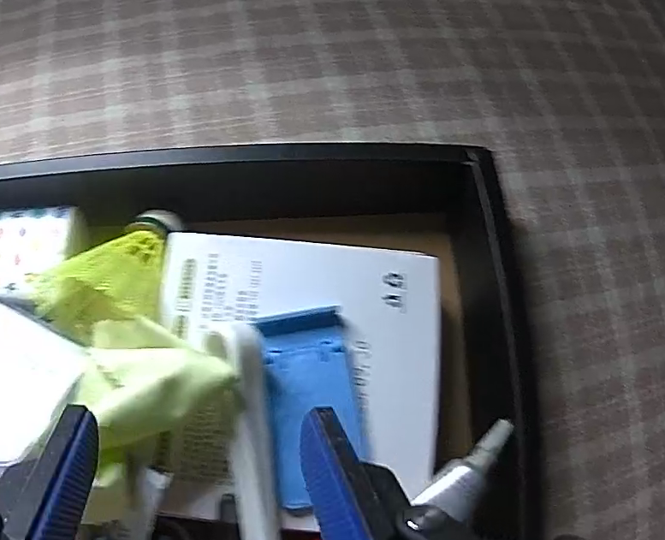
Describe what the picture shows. A gripper with blue-and-black fingers is over an open black box of assorted items, including a white box with printed text, a flat blue plastic piece and some yellow-green material, on a plaid surface.
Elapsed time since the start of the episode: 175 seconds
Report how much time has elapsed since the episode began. 175 seconds have elapsed since the episode began.
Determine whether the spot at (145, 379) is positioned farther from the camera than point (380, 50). no
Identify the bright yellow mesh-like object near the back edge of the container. It looks like a yellow net or mesh bag.
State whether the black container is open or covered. Open at the top
